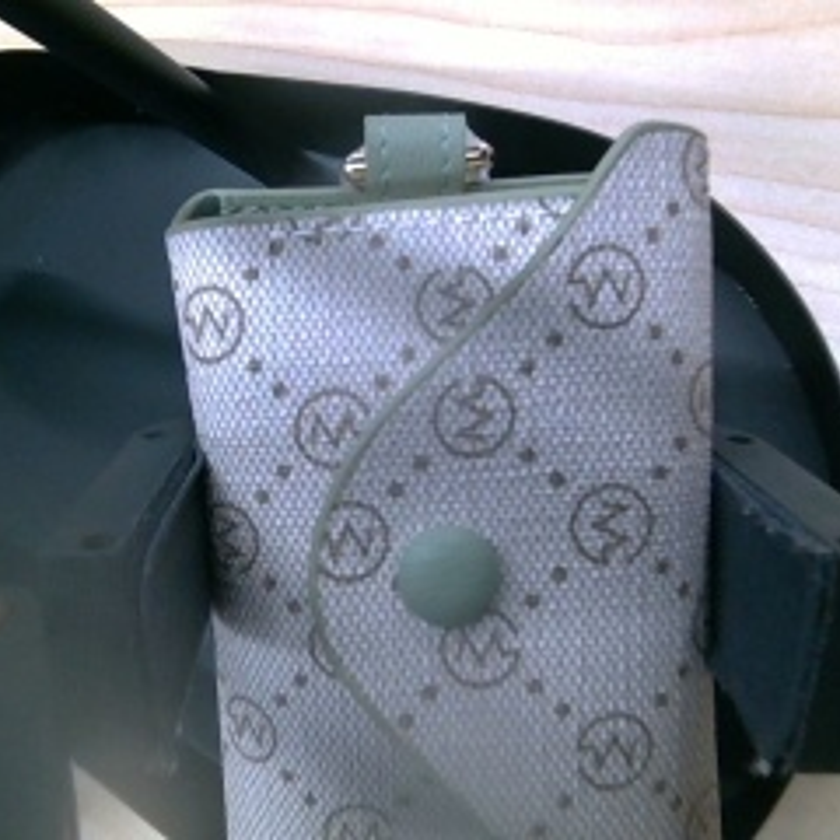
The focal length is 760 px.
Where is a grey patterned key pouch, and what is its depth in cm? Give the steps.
Position in the image: (446, 323)
Endpoints: (210, 481), (707, 475)
Size in pixels = sqrt((707 - 210)**2 + (481 - 475)**2) = 497 px
True size ~ 5.3 cm
Distance from the camera = focal length * true size / size in pixels = 760 * 5.3 / 497 = 8.1 cm
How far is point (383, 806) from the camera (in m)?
0.085
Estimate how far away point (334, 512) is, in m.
0.080
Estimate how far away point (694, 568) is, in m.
0.081
